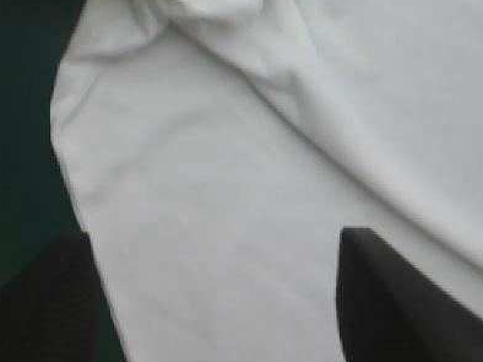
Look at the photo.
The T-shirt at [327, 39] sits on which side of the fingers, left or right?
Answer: right
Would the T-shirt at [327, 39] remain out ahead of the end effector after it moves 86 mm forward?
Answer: yep
